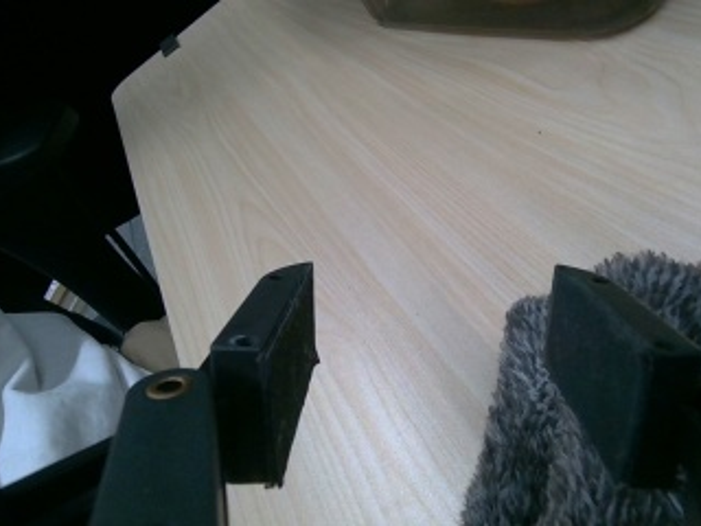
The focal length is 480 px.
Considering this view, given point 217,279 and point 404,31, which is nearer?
point 217,279

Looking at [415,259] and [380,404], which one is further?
[415,259]

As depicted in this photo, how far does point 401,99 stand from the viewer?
27.7 centimetres

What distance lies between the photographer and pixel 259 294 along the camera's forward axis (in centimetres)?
8.9

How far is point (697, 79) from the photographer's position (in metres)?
0.184

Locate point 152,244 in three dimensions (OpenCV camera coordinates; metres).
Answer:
(-0.131, -0.012, 0.326)

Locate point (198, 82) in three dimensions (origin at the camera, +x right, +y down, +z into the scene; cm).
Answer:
(-13.9, -16.7, 44.8)

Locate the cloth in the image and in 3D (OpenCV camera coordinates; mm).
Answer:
(581, 485), at (47, 46, 94)

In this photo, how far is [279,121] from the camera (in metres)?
0.333

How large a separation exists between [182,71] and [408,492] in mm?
463

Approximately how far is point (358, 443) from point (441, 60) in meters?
0.221

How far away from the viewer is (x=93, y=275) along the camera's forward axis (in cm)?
50.3

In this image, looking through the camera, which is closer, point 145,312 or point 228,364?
point 228,364

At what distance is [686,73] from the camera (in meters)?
0.189

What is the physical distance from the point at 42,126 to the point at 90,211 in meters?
0.093

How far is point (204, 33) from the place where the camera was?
0.520 metres

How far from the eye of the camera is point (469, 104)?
0.808 ft

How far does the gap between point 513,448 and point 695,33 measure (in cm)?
19.8
